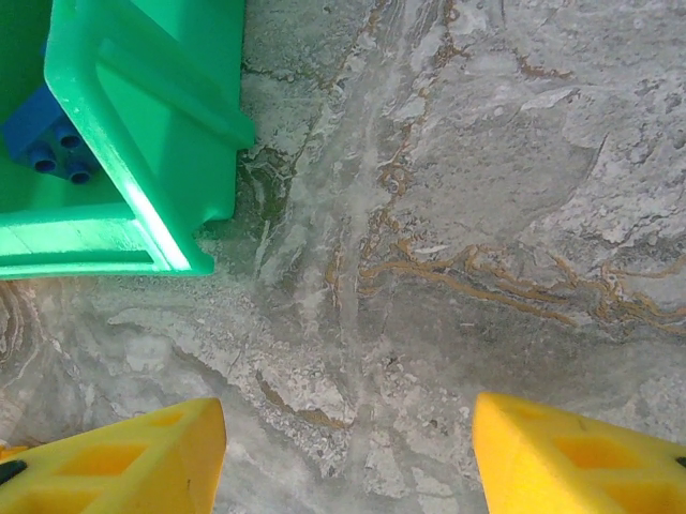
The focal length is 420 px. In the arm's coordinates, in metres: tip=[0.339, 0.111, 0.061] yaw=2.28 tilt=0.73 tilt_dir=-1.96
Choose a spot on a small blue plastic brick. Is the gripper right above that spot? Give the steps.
Small blue plastic brick: pixel (44, 141)
Going straight down, the gripper lands at: (400, 392)
Error right in the picture ≈ -0.132 m
Error up in the picture ≈ 0.096 m
Picture right, in the arm's axes = (cos(yaw), sin(yaw)) = (cos(2.28), sin(2.28)) = (-0.651, 0.759)
Picture up, in the arm's axes = (-sin(yaw), cos(yaw)) = (-0.759, -0.651)
Move = error right × picture right + error up × picture up = -0.132 × (-0.651, 0.759) + 0.096 × (-0.759, -0.651) = (0.013, -0.163) m
Target = tip + move = (0.339, 0.111) + (0.013, -0.163) = (0.352, -0.052) m
Length of the move = √(0.013² + (-0.163)²) = 0.164 m
Lined up (within 0.02 m)? 0.164 ≥ 0.02, so no
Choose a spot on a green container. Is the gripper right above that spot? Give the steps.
Green container: pixel (142, 74)
Going straight down, the gripper lands at: (400, 392)
Error right in the picture ≈ -0.048 m
Error up in the picture ≈ 0.086 m
Picture right, in the arm's axes = (cos(yaw), sin(yaw)) = (cos(2.28), sin(2.28)) = (-0.651, 0.759)
Picture up, in the arm's axes = (-sin(yaw), cos(yaw)) = (-0.759, -0.651)
Move = error right × picture right + error up × picture up = -0.048 × (-0.651, 0.759) + 0.086 × (-0.759, -0.651) = (-0.034, -0.092) m
Target = tip + move = (0.339, 0.111) + (-0.034, -0.092) = (0.305, 0.019) m
Length of the move = √((-0.034)² + (-0.092)²) = 0.098 m
Lined up (within 0.02 m)? 0.098 ≥ 0.02, so no
